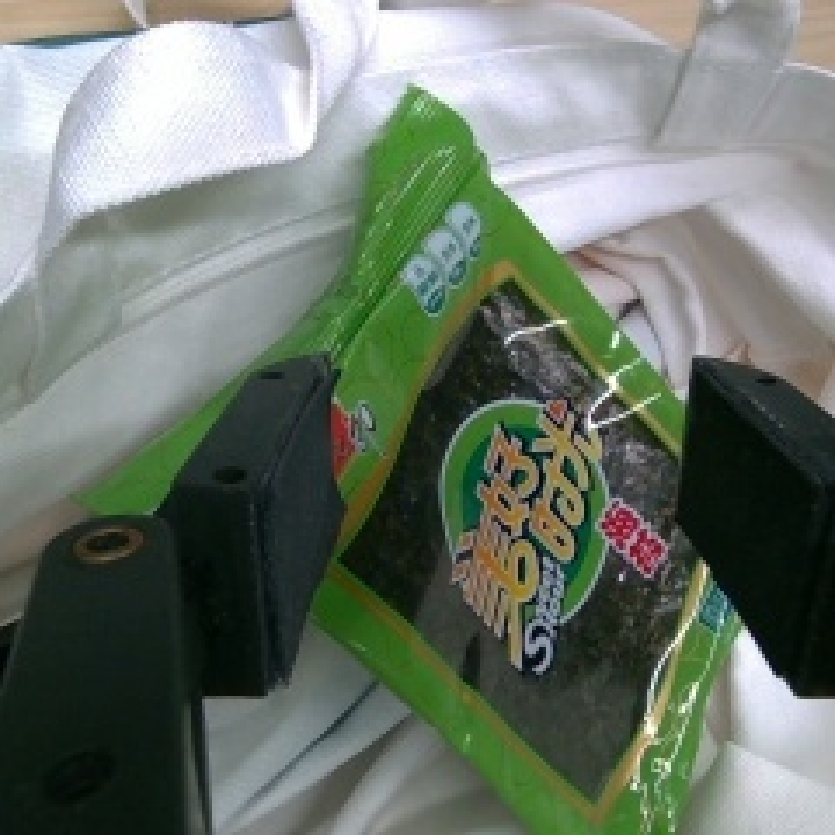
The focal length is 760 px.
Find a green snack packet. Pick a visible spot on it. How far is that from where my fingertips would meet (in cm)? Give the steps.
Where the fingertips would meet: pixel (526, 431), depth ≈ 11.2 cm
Green snack packet: pixel (516, 596), depth ≈ 16.1 cm
Ahead = object depth - fingertip depth = 16.1 - 11.2 = 4.9 cm
Right of the fingertips ≈ 0.2 cm
Down from the fingertips ≈ 3.6 cm
Straight-line distance = √(ahead² + right² + down²) = √(4.9² + 0.2² + 3.6²) = 6.1 cm
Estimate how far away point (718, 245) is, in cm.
22.9
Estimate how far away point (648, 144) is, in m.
0.205
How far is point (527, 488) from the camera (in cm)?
16.7
